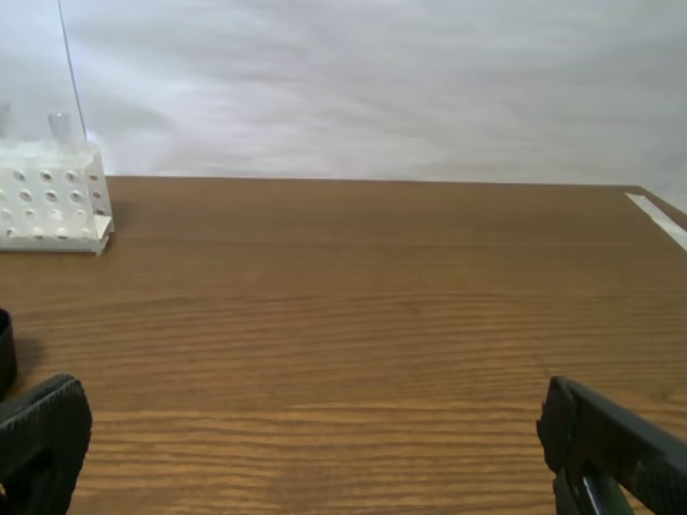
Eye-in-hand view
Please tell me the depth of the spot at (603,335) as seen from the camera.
Roughly 0.406 m.
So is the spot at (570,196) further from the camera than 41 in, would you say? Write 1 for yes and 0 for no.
0
